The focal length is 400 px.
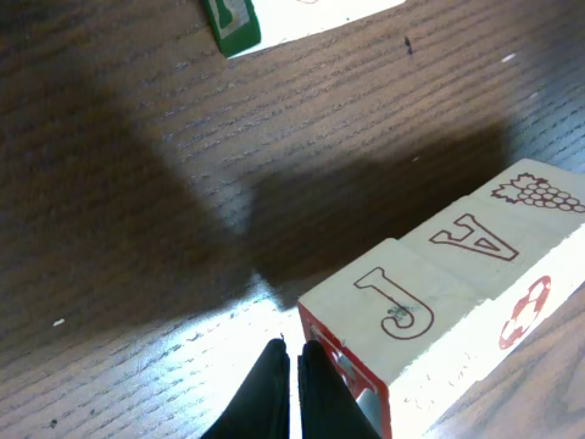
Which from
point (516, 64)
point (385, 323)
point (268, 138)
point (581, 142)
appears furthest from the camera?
point (581, 142)

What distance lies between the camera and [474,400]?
0.162m

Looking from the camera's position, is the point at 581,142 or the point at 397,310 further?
the point at 581,142

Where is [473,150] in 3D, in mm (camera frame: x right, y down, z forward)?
(58, -22, 126)

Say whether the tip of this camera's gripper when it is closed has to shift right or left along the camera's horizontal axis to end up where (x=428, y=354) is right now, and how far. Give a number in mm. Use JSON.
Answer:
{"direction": "right", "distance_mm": 26}

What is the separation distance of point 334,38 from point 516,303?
77 mm

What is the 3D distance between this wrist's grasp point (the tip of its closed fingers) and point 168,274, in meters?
0.037

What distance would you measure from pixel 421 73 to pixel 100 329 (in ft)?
0.357

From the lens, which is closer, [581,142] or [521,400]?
[581,142]

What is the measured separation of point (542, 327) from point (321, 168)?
0.426 ft

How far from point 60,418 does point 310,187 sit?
0.086 meters

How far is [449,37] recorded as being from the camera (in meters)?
0.112

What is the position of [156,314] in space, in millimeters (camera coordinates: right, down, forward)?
(-35, 24, 101)

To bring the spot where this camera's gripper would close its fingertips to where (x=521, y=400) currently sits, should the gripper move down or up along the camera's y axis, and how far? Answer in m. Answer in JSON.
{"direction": "down", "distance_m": 0.048}

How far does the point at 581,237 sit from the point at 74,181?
122mm

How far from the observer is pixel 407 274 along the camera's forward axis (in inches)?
3.51

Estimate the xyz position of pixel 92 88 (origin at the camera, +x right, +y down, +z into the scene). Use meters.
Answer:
(-0.042, -0.027, 0.083)

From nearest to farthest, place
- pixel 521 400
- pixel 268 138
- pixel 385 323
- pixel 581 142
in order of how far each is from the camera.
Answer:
pixel 385 323, pixel 268 138, pixel 581 142, pixel 521 400

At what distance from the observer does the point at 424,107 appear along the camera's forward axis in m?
0.115

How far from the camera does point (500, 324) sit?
8.8cm

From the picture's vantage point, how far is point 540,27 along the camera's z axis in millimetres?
124

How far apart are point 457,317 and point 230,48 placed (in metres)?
0.072

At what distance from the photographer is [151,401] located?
10.7 centimetres

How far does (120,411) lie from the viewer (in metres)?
0.104

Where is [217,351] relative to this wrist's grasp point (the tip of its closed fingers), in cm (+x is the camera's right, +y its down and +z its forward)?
(-2.1, 0.3, 1.5)

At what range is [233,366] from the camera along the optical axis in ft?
0.372

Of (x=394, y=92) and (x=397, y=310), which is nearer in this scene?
(x=397, y=310)
